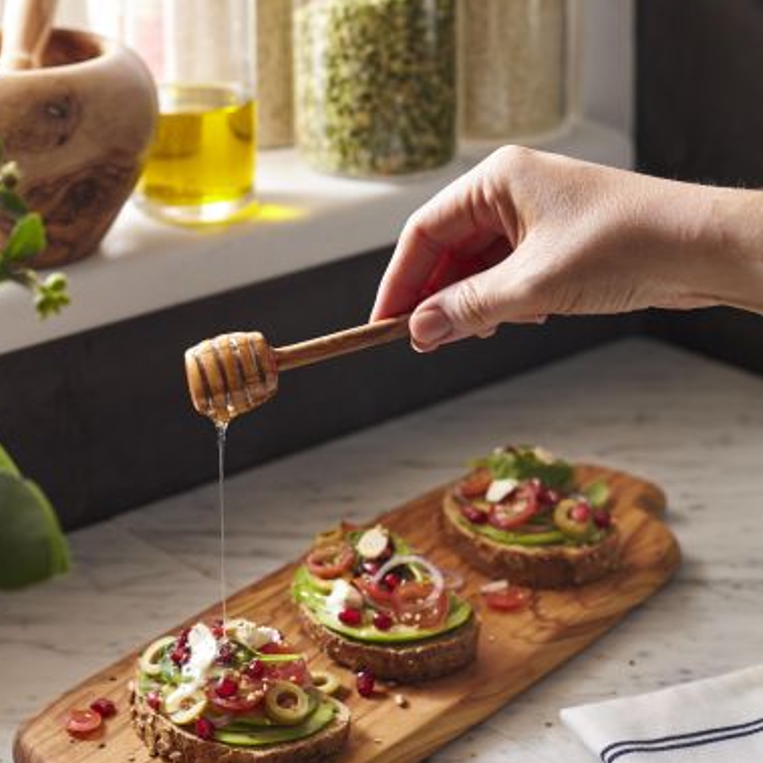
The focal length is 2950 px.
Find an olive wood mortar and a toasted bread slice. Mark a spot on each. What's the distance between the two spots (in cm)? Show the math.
Olive wood mortar: at (29, 95), depth ≈ 140.7 cm
Toasted bread slice: at (232, 753), depth ≈ 128.9 cm
Gap in the image plane ≈ 31.2 cm
Depth gap = 140.7 − 128.9 = 11.8 cm
Total distance = √(gap in the image plane² + depth gap²) = √(31.2² + 11.8²) = 33.4 cm
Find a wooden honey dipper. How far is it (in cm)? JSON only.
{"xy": [260, 365], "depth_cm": 128.5}
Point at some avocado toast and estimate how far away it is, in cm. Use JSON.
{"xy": [234, 703], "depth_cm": 129.9}
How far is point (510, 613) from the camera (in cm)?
143.5
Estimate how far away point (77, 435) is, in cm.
153.0
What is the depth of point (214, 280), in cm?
154.2
